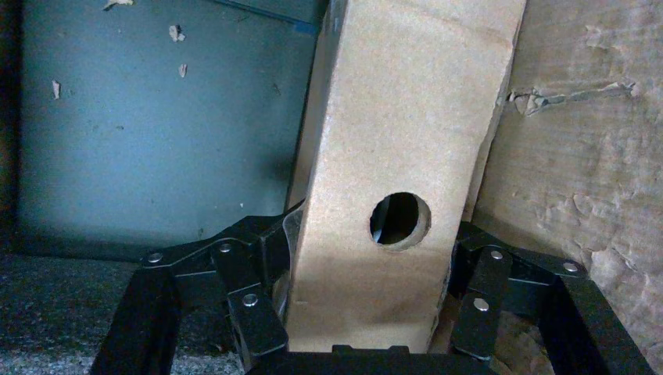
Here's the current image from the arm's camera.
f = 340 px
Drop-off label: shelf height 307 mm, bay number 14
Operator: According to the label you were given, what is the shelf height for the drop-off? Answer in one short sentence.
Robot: The shelf height is 307 mm.
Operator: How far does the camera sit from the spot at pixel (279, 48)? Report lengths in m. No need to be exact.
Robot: 0.23 m
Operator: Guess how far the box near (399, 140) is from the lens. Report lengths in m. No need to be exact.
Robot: 0.11 m
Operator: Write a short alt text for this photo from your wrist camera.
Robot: Cardboard box between black gripper fingers
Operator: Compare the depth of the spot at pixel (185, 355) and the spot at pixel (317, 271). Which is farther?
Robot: The spot at pixel (185, 355)
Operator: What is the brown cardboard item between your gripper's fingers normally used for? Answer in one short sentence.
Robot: It is normally used for packaging, storing or shipping things.
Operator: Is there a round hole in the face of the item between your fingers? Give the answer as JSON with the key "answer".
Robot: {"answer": "yes"}
